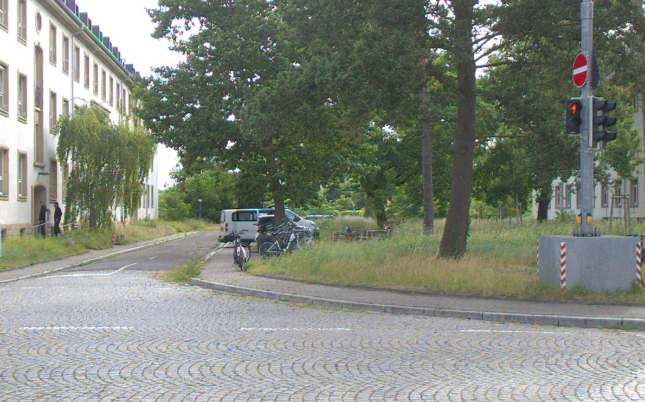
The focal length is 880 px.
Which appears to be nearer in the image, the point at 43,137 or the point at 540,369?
the point at 540,369

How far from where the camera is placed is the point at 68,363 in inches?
344

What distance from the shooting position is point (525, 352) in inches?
376

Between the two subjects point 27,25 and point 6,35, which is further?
point 27,25

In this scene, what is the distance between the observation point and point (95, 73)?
58.4 m

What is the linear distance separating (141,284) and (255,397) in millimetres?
13101

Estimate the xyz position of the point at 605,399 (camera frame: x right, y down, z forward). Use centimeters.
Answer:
(234, 157, 733)

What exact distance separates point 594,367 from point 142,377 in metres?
4.38

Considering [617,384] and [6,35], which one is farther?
[6,35]

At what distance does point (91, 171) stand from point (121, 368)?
40.0m

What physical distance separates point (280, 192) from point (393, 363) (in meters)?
26.9

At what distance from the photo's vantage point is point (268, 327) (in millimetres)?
11914

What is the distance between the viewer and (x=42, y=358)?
9165mm

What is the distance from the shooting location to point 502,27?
71.7ft

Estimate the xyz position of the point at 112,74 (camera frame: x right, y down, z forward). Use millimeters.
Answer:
(-15556, -8945, 64359)

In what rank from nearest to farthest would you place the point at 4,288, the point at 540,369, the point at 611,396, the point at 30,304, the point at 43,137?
the point at 611,396 < the point at 540,369 < the point at 30,304 < the point at 4,288 < the point at 43,137

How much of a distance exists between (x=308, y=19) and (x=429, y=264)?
6.43 m

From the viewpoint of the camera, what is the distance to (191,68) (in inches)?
1436

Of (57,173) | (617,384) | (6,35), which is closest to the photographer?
(617,384)

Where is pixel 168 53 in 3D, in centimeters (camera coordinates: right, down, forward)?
(-694, -634, 3926)

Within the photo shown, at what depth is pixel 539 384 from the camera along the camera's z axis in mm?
7897

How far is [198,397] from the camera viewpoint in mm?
7266

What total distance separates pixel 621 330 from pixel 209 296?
8031 mm
